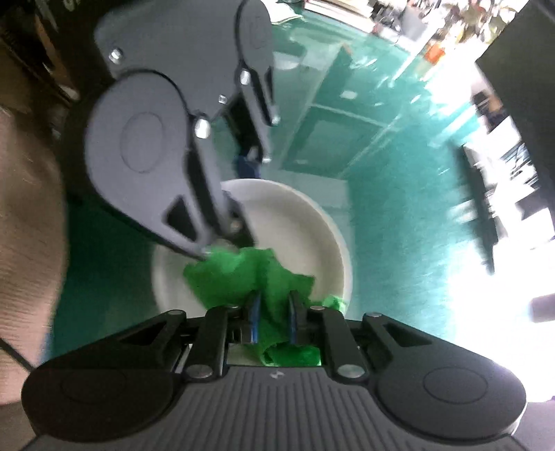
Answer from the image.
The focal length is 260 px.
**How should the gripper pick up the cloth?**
Pinch a raised fold and lift gently.

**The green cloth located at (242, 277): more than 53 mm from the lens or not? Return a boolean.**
true

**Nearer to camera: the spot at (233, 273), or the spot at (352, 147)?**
the spot at (233, 273)

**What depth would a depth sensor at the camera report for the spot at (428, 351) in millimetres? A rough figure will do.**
about 58 mm

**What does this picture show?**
It shows black robotic gripper parts around a crumpled green cloth on a round white object, above a glossy green surface.

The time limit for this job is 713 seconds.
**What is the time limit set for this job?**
The time limit is 713 seconds.

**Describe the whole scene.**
A dark gripper reaches over a round white object with a crumpled bright green cloth on it, resting on a shiny green surface. Another black gripper part with two rounded sides shows at the bottom edge. The background is blurry, with assorted clutter and a bright area on the right.

